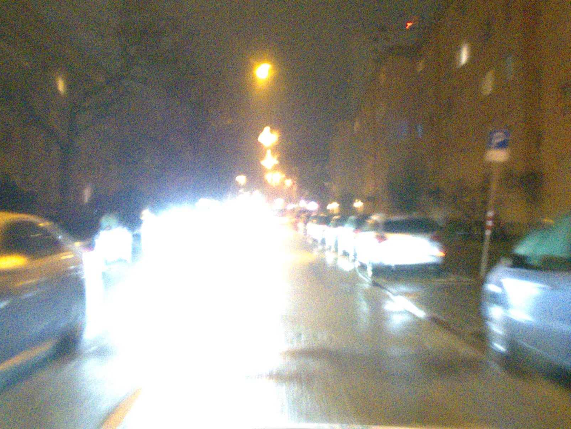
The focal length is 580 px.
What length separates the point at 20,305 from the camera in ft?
15.7

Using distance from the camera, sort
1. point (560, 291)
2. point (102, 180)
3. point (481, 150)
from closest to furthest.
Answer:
1. point (560, 291)
2. point (481, 150)
3. point (102, 180)

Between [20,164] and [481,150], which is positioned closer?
[481,150]

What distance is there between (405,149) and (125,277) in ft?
142

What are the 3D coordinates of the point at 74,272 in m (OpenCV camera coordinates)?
(-2.20, 0.58, 6.05)

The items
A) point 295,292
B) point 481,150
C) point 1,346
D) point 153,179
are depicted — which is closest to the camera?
point 1,346

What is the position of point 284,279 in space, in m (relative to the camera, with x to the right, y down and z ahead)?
(-0.01, 1.42, 13.15)

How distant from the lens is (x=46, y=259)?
523cm

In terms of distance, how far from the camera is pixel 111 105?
82.2 feet

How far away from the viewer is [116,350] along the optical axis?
21.4 feet

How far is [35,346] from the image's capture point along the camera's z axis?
16.7 ft

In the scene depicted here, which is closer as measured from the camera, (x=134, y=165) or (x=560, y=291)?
(x=560, y=291)

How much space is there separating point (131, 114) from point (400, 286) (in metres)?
19.9

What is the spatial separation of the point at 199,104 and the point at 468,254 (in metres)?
18.2

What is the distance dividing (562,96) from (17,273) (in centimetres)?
2301

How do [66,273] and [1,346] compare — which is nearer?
[1,346]

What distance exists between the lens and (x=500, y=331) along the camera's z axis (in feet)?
21.1

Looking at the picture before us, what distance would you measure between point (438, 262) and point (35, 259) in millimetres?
10283

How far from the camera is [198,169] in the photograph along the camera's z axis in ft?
250

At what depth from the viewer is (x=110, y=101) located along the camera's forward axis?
981 inches

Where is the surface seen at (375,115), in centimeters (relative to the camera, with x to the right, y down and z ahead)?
(1001, -1049, 6372)

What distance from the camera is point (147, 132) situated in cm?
3861

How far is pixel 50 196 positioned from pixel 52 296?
149 feet
